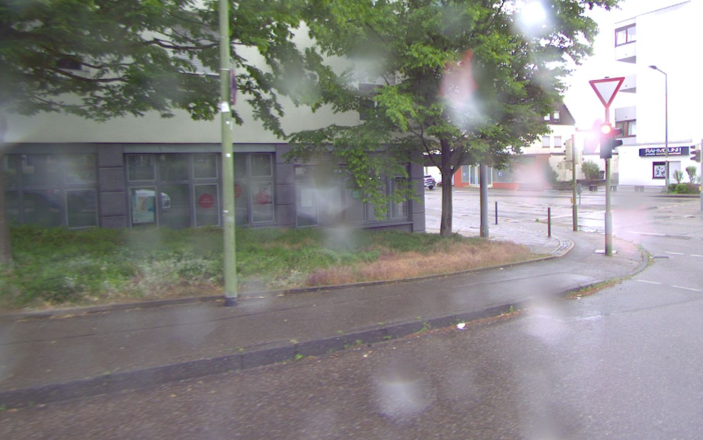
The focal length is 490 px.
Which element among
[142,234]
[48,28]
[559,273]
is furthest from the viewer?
[142,234]

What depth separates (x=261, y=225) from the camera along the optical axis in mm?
12402

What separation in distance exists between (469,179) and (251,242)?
49.2m

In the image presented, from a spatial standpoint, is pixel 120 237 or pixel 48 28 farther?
pixel 120 237

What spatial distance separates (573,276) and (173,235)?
7145 millimetres

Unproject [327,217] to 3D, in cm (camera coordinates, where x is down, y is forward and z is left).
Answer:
(-7, 1387, 63)

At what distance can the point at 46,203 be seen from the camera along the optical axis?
35.5 feet

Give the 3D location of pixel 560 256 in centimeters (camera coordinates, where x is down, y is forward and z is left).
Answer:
(78, 1056, -461)

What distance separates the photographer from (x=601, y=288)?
298 inches

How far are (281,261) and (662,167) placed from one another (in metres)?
34.7

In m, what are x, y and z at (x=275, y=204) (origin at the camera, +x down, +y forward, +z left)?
(-0.39, 12.72, 1.90)

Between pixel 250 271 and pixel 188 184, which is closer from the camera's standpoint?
pixel 250 271

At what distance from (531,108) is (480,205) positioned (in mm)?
5967

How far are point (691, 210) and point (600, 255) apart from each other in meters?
14.7

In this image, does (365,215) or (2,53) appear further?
(365,215)

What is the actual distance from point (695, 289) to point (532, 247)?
468cm

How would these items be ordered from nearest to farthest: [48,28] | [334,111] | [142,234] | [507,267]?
[48,28], [507,267], [142,234], [334,111]

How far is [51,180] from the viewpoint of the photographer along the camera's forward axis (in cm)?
1060

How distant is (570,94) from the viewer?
11.6m

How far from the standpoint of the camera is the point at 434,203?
11.3 m

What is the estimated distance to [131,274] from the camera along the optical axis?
6.42m

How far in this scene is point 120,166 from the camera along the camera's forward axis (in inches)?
437

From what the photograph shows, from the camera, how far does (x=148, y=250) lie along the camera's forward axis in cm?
777
